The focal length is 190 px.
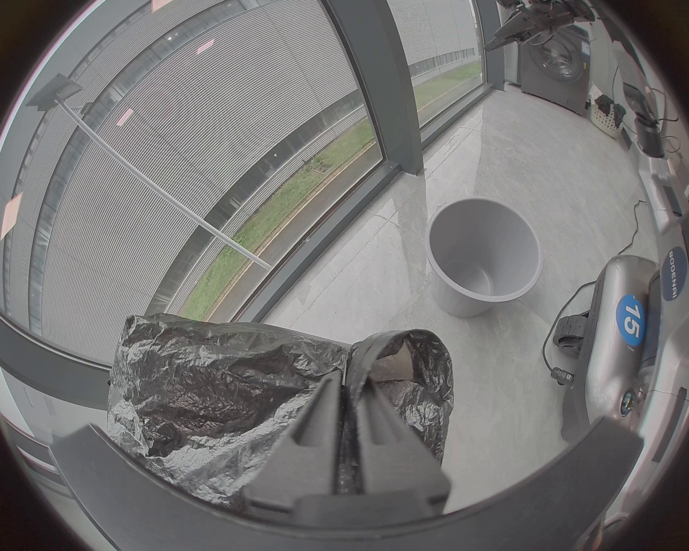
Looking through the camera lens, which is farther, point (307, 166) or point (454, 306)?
point (307, 166)

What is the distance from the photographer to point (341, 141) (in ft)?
1.926

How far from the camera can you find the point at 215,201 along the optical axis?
1.442 ft

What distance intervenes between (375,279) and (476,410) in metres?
0.477

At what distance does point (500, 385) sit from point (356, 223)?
71.0cm

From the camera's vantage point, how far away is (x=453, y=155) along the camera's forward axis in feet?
2.260

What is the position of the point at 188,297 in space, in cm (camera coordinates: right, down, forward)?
(-53.3, 7.1, 52.3)

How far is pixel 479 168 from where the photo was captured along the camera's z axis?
0.613 m

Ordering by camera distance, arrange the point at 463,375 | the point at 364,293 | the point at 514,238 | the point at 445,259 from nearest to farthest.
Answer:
the point at 514,238, the point at 463,375, the point at 445,259, the point at 364,293

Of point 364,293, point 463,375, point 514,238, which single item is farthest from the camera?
point 364,293

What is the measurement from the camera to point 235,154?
40.4 centimetres

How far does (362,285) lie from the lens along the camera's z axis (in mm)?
608

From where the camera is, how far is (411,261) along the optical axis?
1.887 ft

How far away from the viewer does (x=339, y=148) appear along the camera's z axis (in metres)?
0.601

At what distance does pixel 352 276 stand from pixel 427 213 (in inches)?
14.11

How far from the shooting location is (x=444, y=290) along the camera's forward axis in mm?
361

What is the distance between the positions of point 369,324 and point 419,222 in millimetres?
395

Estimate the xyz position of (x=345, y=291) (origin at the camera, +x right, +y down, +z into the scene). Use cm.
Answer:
(0.2, 4.9, 62.3)

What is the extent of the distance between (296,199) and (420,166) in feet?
1.770

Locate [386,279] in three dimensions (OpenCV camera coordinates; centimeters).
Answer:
(13.4, 0.9, 58.5)

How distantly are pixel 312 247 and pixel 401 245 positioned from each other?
12.91 inches

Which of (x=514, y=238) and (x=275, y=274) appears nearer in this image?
(x=514, y=238)
